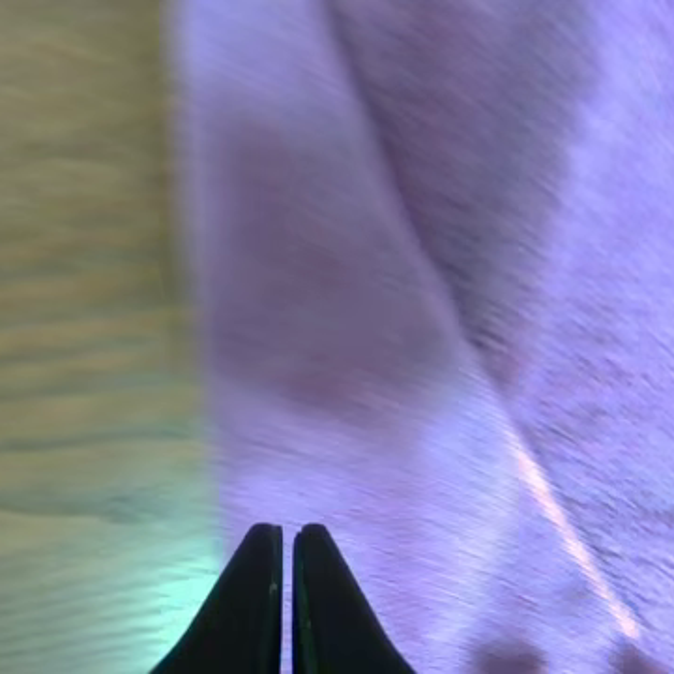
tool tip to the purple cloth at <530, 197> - 11.0 centimeters
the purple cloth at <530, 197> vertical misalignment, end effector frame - up 3.7 centimeters
